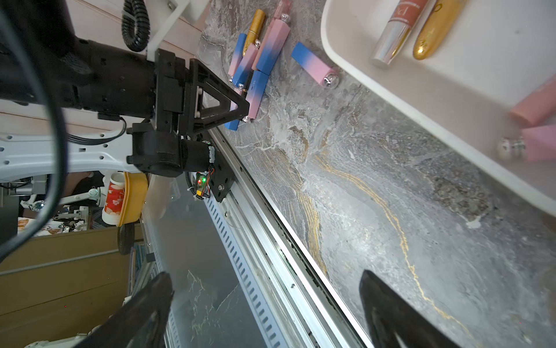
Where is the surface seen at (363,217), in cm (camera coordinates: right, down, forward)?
(10.5, 4.6, 21.2)

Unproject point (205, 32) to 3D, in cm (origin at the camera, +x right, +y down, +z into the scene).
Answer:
(-15.7, -32.6, 48.8)

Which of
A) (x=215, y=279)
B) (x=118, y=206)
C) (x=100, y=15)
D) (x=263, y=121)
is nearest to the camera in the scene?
(x=263, y=121)

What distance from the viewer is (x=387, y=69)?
0.201 m

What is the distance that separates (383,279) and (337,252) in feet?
0.165

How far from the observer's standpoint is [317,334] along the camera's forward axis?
0.805ft

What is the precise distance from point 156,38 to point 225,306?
0.408 m

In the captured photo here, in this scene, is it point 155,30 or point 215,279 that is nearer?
point 155,30

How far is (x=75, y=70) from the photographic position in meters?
0.144

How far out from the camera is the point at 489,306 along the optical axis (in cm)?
14.8

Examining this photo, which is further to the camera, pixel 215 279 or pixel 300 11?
pixel 215 279

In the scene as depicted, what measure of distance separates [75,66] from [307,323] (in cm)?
34.2

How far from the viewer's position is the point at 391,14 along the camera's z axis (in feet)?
0.654

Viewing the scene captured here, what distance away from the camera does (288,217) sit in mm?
285

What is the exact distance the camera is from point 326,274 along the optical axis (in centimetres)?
23.9

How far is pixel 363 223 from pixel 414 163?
74 millimetres

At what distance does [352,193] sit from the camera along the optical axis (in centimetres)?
22.1

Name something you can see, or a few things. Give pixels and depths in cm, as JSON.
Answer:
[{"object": "box", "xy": [346, 60], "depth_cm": 16.5}]
